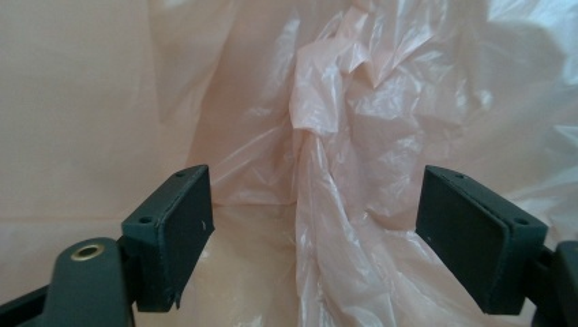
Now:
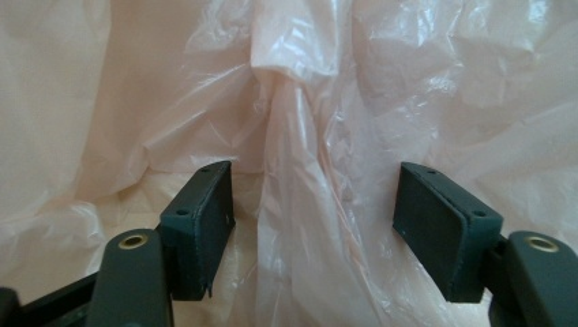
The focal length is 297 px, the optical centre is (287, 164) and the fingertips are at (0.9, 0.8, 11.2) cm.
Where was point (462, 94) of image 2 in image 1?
[424, 151]
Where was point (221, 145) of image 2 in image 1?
[261, 184]
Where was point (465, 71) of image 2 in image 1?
[425, 136]
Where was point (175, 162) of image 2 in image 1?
[228, 198]
